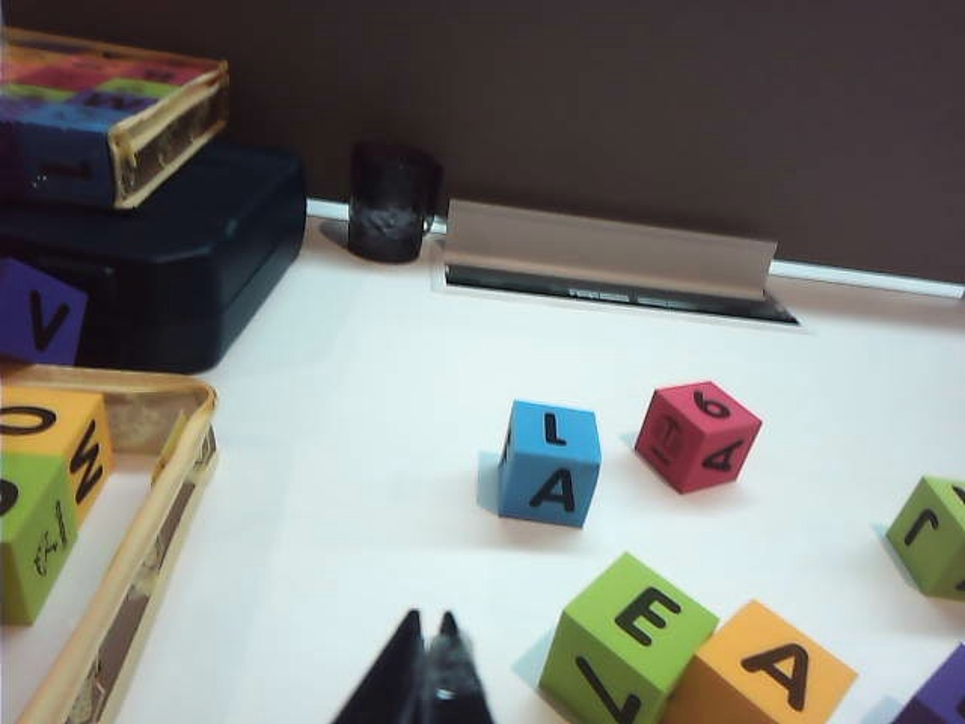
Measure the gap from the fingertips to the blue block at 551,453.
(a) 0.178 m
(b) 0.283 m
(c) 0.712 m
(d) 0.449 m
b
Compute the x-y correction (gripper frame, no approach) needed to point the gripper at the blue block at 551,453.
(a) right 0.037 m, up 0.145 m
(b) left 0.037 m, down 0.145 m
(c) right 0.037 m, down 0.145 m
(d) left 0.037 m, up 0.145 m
c
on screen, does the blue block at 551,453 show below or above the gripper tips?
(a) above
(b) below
a
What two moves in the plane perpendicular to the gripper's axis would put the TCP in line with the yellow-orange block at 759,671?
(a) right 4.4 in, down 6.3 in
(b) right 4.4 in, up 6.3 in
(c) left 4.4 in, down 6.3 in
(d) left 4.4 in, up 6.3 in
a
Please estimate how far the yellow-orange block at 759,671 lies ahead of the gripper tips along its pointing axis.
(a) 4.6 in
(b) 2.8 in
a
